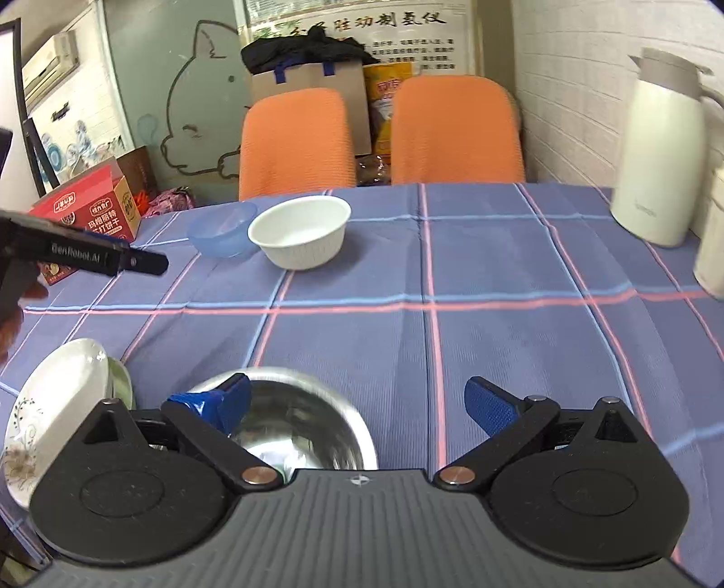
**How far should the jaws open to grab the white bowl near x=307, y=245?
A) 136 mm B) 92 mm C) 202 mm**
B)

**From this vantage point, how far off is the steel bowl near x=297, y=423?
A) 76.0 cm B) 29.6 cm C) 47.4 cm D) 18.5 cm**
D)

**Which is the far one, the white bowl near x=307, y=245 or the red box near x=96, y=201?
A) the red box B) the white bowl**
A)

